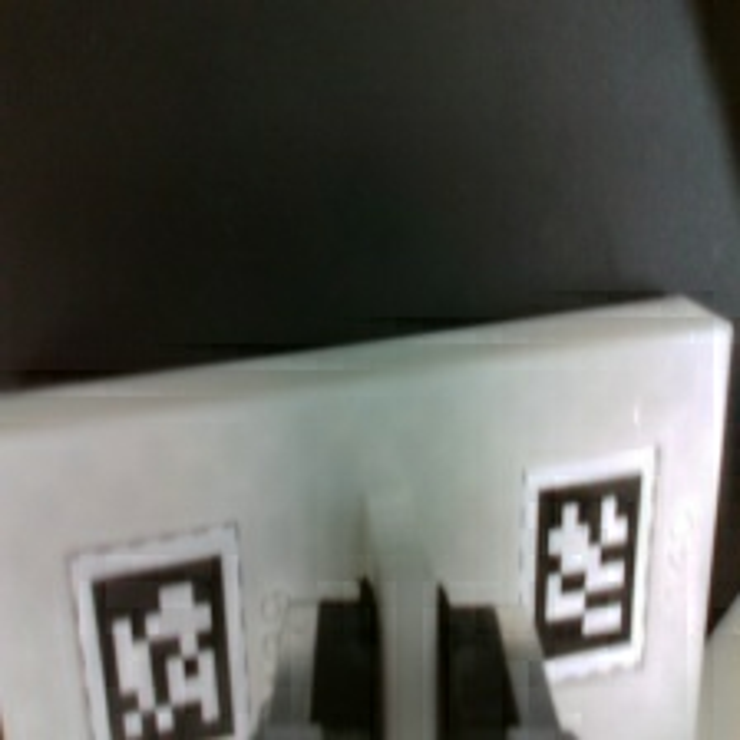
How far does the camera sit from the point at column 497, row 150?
0.095 meters
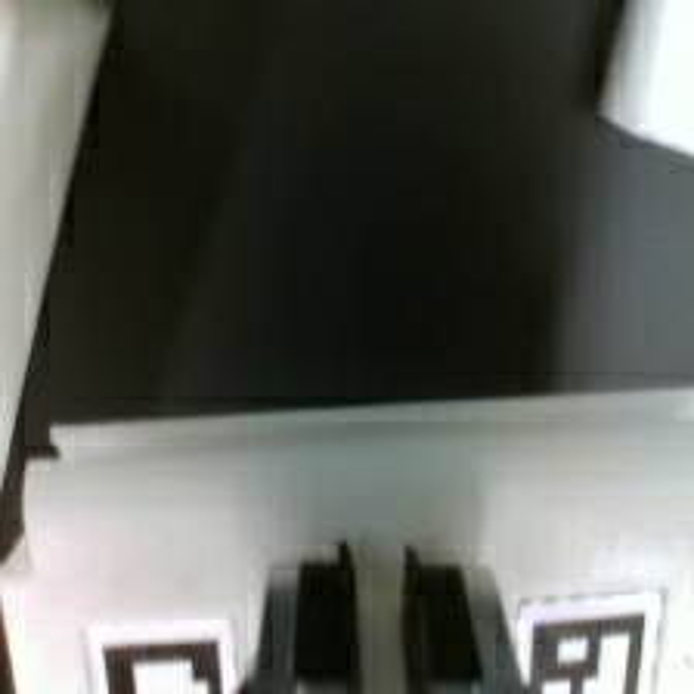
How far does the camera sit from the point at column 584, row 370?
0.123 meters
